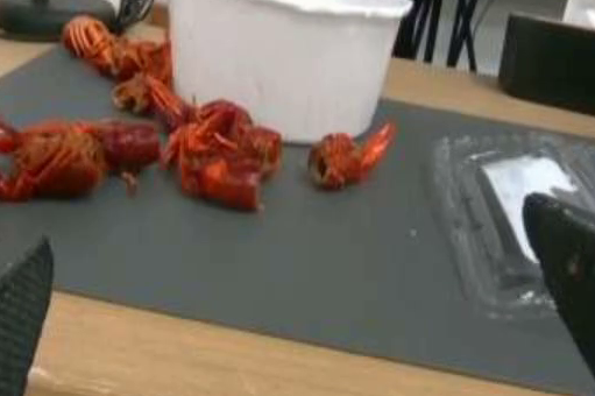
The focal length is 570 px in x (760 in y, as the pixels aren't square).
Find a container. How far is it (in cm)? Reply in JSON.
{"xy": [290, 41], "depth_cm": 42.4}
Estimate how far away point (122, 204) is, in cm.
34.4
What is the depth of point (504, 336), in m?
0.285
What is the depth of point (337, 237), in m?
0.346
